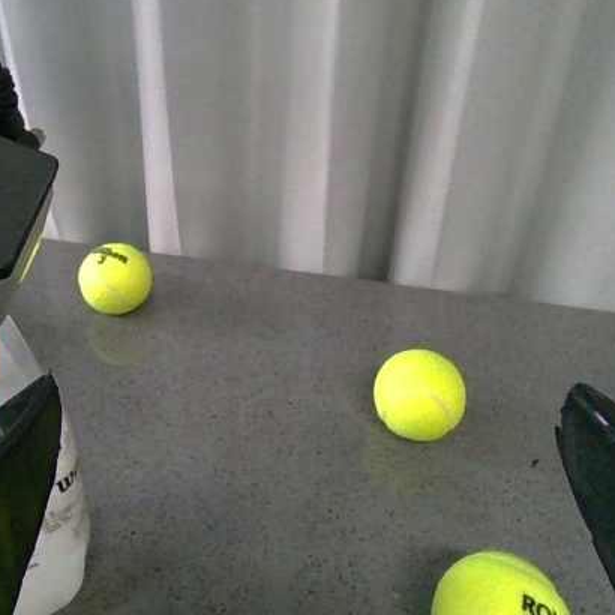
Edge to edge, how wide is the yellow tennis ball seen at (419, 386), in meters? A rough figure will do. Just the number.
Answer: 0.07
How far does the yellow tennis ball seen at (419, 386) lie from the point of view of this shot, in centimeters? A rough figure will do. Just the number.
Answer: 43
